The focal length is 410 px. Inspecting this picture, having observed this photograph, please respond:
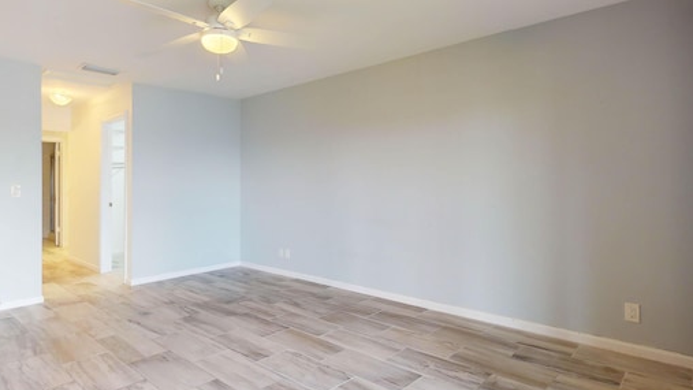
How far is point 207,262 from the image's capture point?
571cm

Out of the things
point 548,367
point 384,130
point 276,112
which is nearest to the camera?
point 548,367

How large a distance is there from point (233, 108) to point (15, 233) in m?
3.14

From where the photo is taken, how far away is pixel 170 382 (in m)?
2.56

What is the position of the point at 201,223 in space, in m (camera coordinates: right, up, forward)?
(-2.03, -0.40, 5.65)

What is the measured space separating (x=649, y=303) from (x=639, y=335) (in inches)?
9.7

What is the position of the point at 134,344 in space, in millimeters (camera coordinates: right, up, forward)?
(-1644, -1151, 3129)

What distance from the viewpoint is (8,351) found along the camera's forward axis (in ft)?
9.61

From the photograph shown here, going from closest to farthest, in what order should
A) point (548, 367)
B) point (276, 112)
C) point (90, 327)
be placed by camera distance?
point (548, 367) → point (90, 327) → point (276, 112)

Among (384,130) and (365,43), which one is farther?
(384,130)

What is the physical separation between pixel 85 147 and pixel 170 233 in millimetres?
2110

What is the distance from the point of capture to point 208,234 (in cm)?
573

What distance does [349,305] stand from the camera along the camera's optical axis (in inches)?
166

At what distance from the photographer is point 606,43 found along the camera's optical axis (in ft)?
10.3

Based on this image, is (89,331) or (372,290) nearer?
(89,331)

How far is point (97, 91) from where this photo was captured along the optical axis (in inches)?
207

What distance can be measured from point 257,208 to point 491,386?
404 cm

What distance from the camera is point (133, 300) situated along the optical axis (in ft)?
14.0

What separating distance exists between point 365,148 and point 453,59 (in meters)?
1.29

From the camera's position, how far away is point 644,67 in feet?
9.88

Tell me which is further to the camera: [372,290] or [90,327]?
[372,290]

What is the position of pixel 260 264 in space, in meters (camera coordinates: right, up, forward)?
(-1.24, -0.99, 5.85)

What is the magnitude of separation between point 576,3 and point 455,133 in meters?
1.33
